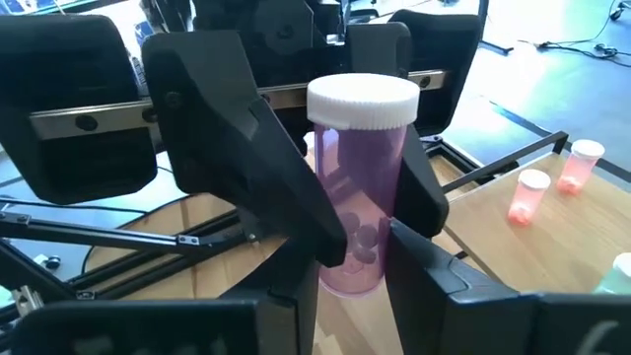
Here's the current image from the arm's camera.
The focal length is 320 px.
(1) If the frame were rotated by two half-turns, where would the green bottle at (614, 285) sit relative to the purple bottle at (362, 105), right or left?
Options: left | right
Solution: right
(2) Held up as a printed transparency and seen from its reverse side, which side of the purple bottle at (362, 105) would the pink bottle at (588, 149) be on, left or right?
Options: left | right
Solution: left
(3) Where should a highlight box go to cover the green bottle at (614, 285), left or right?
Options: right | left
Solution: right
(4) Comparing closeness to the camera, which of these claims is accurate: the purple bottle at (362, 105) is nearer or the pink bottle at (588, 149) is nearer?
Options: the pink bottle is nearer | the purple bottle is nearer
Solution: the purple bottle is nearer
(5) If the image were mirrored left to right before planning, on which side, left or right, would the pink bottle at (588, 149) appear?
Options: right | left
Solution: left
